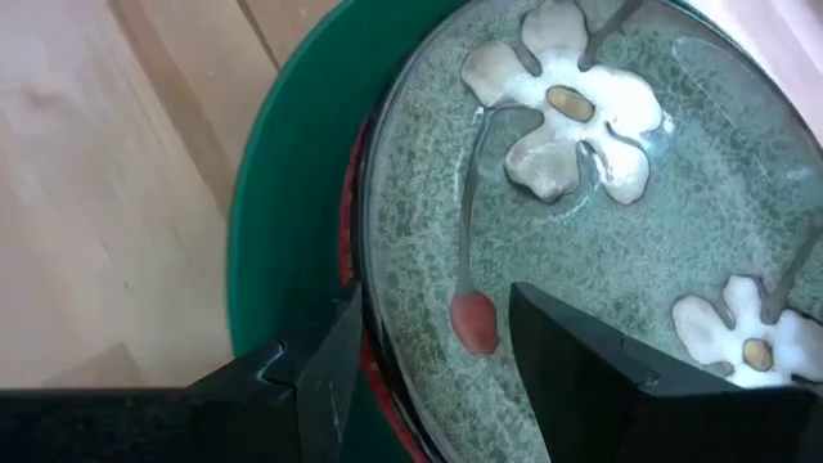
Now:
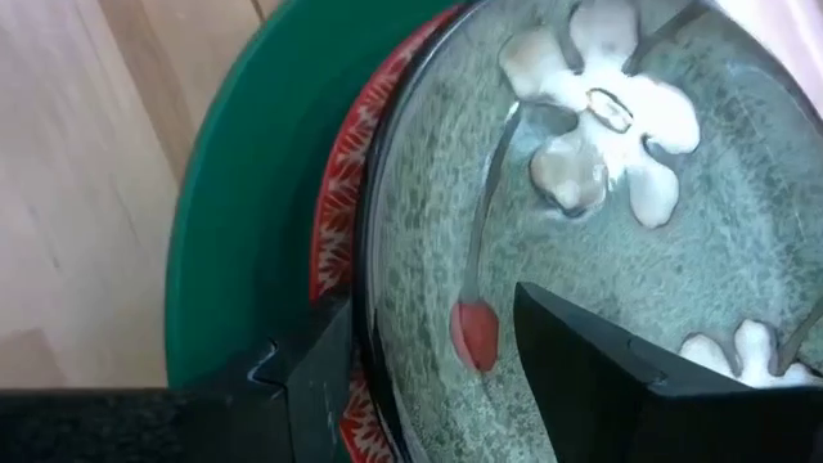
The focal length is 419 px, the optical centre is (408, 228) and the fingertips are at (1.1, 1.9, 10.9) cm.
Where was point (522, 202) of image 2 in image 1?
[502, 198]
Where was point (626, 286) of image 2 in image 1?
[611, 260]
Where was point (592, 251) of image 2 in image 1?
[573, 233]
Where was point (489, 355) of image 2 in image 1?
[491, 340]
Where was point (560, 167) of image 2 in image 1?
[532, 162]
